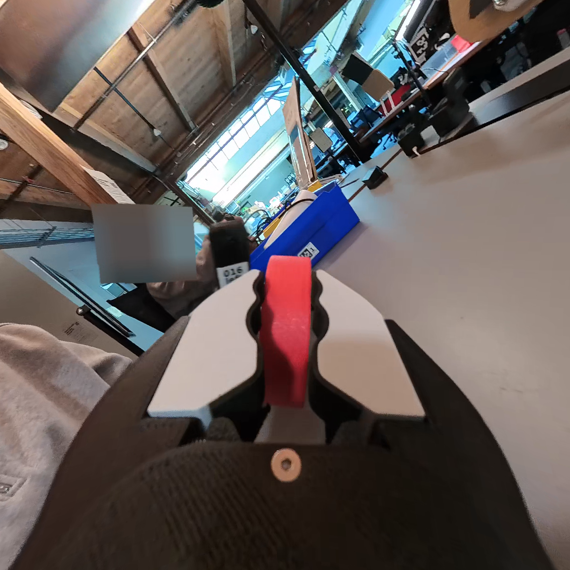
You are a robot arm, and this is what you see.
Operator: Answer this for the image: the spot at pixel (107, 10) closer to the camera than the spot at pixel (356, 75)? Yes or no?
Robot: Yes
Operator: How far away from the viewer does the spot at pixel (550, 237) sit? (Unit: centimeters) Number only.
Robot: 18.3
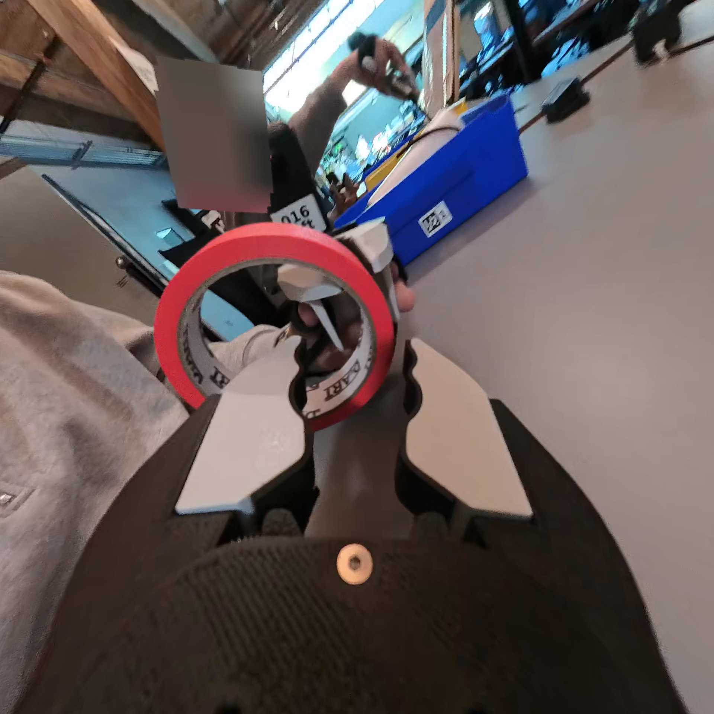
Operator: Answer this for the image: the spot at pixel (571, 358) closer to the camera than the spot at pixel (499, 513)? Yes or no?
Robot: No
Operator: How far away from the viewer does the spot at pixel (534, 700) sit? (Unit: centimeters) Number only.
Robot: 3.8
